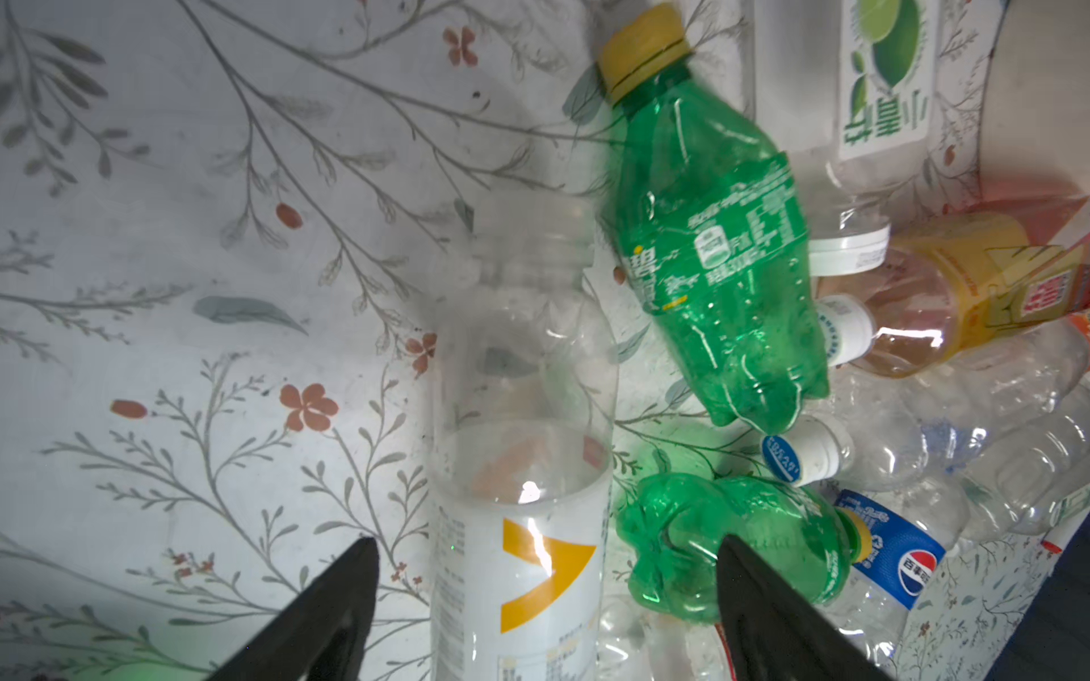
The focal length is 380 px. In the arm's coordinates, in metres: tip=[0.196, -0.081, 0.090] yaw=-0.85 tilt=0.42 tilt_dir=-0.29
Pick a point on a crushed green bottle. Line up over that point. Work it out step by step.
Crushed green bottle: at (679, 531)
Spot straight below the gripper: (516, 505)
Gap right in the image ≈ 0.078 m
Gap up in the image ≈ -0.045 m
Image right, in the arm's axes = (cos(yaw), sin(yaw)) = (cos(-0.85), sin(-0.85)) = (0.660, -0.751)
Image up, in the arm's axes = (-sin(yaw), cos(yaw)) = (0.751, 0.660)
Move = gap right × image right + gap up × image up = 0.078 × (0.660, -0.751) + (-0.045) × (0.751, 0.660) = (0.018, -0.088) m
Goal = tip + move = (0.196, -0.081) + (0.018, -0.088) = (0.214, -0.169) m
Length of the move = √(0.018² + (-0.088)²) = 0.090 m
Already lined up (within 0.02 m)? 0.090 ≥ 0.02, so no
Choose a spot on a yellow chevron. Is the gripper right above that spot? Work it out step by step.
Yellow chevron: at (570, 563)
Spot straight below the gripper: (516, 505)
Gap right in the image ≈ 0.016 m
Gap up in the image ≈ -0.022 m
Image right, in the arm's axes = (cos(yaw), sin(yaw)) = (cos(-0.85), sin(-0.85)) = (0.660, -0.751)
Image up, in the arm's axes = (-sin(yaw), cos(yaw)) = (0.751, 0.660)
Move = gap right × image right + gap up × image up = 0.016 × (0.660, -0.751) + (-0.022) × (0.751, 0.660) = (-0.006, -0.027) m
Goal = tip + move = (0.196, -0.081) + (-0.006, -0.027) = (0.190, -0.108) m
Length of the move = √((-0.006)² + (-0.027)²) = 0.028 m
Lined up (within 0.02 m)? 0.028 ≥ 0.02, so no
